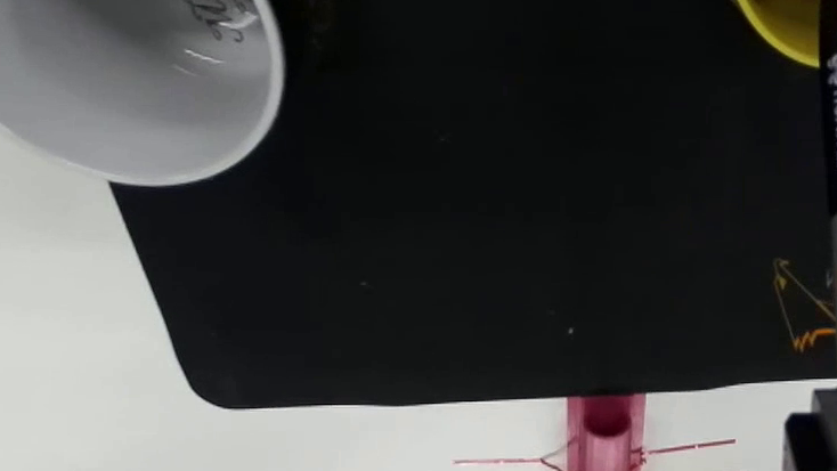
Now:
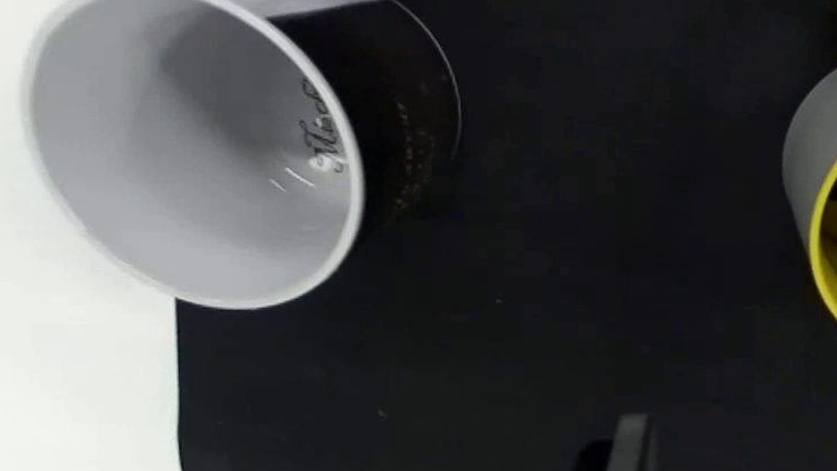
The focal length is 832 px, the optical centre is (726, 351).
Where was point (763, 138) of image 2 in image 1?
out of view
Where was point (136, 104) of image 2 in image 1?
[12, 1]
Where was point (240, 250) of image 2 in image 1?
[174, 131]
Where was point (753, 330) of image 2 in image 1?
[695, 106]
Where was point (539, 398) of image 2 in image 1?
[509, 230]
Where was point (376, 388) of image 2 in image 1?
[350, 260]
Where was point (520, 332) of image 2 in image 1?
[471, 167]
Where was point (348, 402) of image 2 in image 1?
[327, 281]
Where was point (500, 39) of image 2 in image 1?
out of view
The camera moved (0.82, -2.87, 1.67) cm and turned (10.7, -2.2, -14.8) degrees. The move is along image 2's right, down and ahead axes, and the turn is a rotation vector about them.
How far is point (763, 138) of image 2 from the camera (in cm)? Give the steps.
Match in image 1: out of view, so can't triangulate
Estimated depth ≈ 33.4 cm
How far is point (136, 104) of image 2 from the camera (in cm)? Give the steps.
Match in image 1: (12, 1)
Lens distortion: small
With the camera's turn undone = (12, 1) rotated by (-10.7, 2.2, 14.8) degrees = (196, 32)
Disparity in y = 32 − 104 = -72 px
Pixels from centre = 32 − 351 = -319 px
Depth = (focal length × move down − pixels from centre × move ahead) / disparity = (832 × (-2.87) − (-319) × 1.67) / (-72) = (-2387.84 − (-532.73)) / (-72) = -1855.11 / (-72) = 25.8 cm
